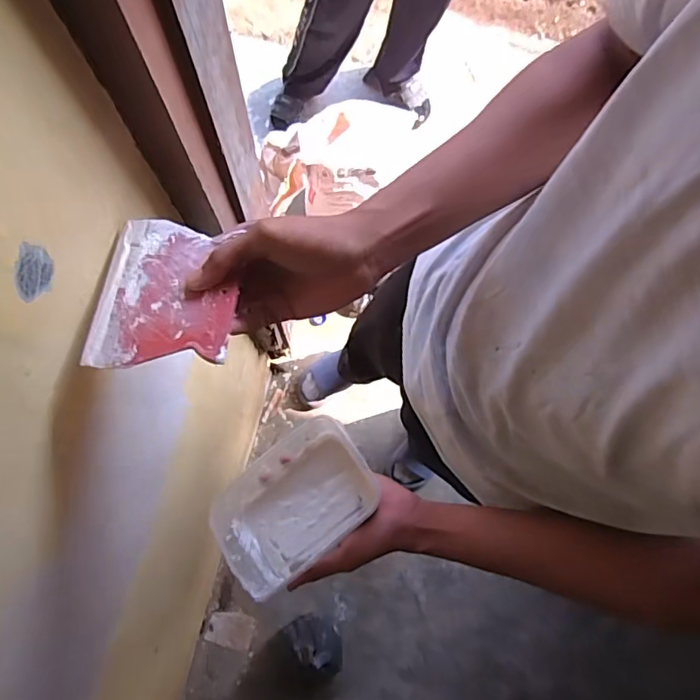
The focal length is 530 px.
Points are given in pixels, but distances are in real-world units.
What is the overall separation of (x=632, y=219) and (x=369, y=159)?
3.756 ft

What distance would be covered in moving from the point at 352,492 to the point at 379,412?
0.902 metres

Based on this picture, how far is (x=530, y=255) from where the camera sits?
14.37 inches

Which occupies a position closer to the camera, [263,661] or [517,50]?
[263,661]

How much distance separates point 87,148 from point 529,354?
1.088 feet

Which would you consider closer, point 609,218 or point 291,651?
point 609,218

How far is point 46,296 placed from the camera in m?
0.321

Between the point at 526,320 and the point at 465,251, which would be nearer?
the point at 526,320

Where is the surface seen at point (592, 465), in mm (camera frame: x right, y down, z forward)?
(160, 79, 369)

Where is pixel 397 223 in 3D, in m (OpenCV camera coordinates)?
(0.031, -0.088, 0.382)

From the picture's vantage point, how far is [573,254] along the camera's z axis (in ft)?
1.049

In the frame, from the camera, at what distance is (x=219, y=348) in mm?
344

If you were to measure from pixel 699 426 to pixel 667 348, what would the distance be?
38 mm

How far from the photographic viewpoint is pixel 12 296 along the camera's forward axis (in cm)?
29.1

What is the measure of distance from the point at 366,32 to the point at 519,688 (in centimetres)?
191.7

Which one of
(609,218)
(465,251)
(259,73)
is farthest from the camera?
(259,73)

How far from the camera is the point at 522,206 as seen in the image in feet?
1.471

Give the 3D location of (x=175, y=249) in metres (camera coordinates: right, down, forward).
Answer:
(-0.131, -0.073, 0.382)

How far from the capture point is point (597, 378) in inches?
12.72

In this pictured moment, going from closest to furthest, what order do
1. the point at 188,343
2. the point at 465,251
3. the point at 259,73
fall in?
the point at 188,343
the point at 465,251
the point at 259,73

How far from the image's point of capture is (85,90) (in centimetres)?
32.3

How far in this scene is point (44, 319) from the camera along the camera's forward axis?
1.063 ft

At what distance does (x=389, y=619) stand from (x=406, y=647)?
0.246 feet
